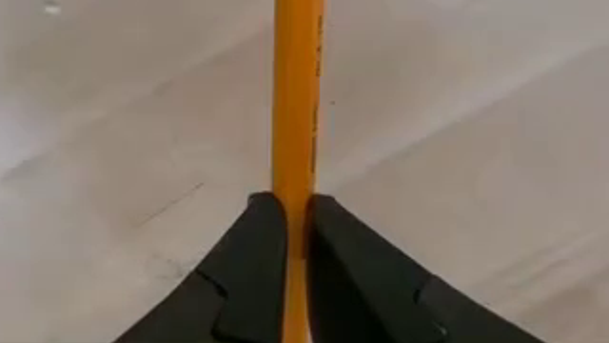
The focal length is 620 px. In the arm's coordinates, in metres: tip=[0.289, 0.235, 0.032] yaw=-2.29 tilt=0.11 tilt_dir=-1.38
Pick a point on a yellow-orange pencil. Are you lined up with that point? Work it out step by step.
Yellow-orange pencil: at (297, 20)
Spot straight below the gripper: (276, 149)
Offset right in the picture ≈ -0.003 m
Offset up in the picture ≈ 0.037 m
Picture right, in the arm's axes = (cos(yaw), sin(yaw)) = (cos(-2.29), sin(-2.29)) = (-0.659, -0.752)
Picture up, in the arm's axes = (-sin(yaw), cos(yaw)) = (0.752, -0.659)
Move = offset right · picture right + offset up · picture up = -0.003 · (-0.659, -0.752) + 0.037 · (0.752, -0.659) = (0.030, -0.022) m
Target = tip + move = (0.289, 0.235) + (0.030, -0.022) = (0.319, 0.213) m
Length of the move = √(0.030² + (-0.022)²) = 0.037 m
Lined up (within 0.02 m)? 0.037 ≥ 0.02, so no
